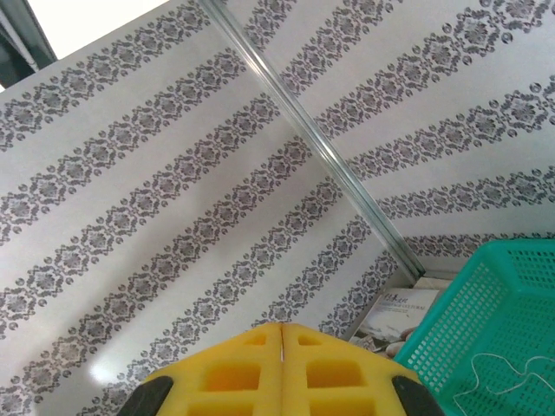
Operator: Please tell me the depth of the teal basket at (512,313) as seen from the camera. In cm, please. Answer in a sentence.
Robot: From where the picture was taken, the teal basket at (512,313) is about 63.2 centimetres away.
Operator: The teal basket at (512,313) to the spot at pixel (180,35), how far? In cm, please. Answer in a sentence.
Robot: Going straight from the teal basket at (512,313) to the spot at pixel (180,35) covers 90.5 centimetres.
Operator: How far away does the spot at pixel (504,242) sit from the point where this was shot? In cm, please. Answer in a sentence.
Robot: The estimated depth of the spot at pixel (504,242) from the camera is 64.4 centimetres.
